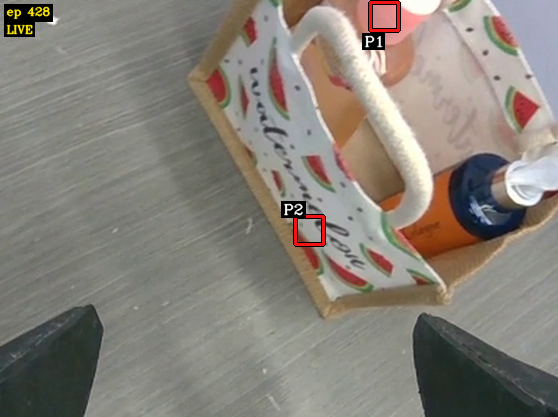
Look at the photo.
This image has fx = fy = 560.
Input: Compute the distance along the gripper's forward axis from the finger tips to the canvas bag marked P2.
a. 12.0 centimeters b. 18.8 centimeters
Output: b
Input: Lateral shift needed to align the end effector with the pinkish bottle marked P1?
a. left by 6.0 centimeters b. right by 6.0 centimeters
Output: b
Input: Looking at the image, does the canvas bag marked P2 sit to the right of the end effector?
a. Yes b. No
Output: a
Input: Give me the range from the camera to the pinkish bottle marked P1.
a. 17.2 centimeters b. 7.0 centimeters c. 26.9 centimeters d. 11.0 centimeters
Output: c
